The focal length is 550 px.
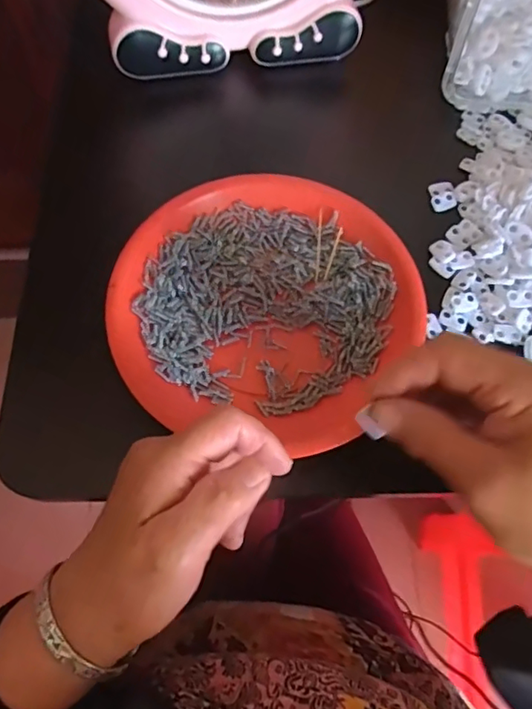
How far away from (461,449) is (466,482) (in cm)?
1.4

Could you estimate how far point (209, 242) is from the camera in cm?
37.7

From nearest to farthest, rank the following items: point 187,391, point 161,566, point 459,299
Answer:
point 161,566 → point 187,391 → point 459,299

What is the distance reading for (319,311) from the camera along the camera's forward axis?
364mm

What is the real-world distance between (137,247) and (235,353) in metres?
0.095

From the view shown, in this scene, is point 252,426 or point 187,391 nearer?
point 252,426

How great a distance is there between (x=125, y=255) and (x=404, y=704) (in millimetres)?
307

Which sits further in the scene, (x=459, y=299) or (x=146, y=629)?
(x=459, y=299)

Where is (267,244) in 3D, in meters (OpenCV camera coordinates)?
(0.001, -0.078, 0.387)

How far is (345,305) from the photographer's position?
1.196 ft

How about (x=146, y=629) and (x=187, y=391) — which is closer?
(x=146, y=629)

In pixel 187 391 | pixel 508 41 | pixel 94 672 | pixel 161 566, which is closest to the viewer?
pixel 161 566

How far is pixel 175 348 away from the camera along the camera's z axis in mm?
346

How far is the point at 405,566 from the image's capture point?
98.7 centimetres

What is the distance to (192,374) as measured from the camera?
342 millimetres

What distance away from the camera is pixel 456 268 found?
38.5 centimetres

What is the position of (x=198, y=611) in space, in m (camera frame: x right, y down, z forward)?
(-0.046, 0.176, 0.375)

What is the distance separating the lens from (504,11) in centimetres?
42.2

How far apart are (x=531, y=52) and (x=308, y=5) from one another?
6.87 inches

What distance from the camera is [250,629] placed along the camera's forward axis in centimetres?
36.5

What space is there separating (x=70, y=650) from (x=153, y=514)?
7.0 centimetres

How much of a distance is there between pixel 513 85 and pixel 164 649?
18.96 inches

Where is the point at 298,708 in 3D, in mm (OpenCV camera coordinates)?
(16, 175, 270)
